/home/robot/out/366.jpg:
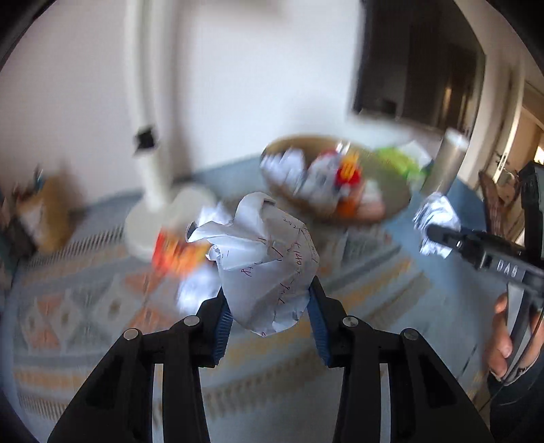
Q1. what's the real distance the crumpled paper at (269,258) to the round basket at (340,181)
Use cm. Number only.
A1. 23.1

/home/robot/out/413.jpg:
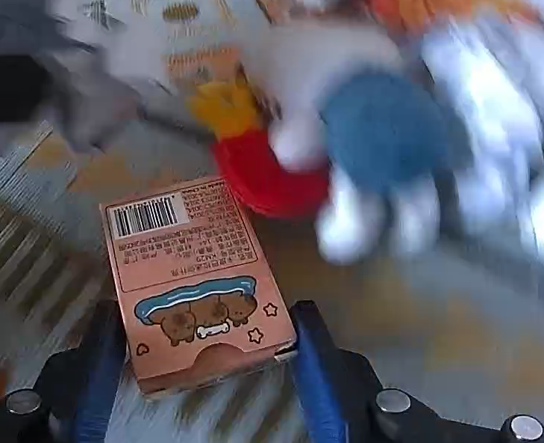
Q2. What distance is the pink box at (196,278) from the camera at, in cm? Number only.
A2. 11.0

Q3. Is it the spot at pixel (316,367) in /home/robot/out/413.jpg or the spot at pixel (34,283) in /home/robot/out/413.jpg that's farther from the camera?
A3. spot at pixel (34,283) in /home/robot/out/413.jpg

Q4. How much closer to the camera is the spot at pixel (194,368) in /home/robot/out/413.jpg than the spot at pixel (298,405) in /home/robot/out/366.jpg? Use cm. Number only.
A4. 4.6

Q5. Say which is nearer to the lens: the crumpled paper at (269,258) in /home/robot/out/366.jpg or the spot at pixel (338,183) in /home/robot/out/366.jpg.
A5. crumpled paper at (269,258) in /home/robot/out/366.jpg

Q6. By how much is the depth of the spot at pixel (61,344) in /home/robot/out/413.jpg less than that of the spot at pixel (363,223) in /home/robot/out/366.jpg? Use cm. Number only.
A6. 13.9

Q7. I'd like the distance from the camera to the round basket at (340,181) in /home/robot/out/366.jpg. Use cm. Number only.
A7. 28.7

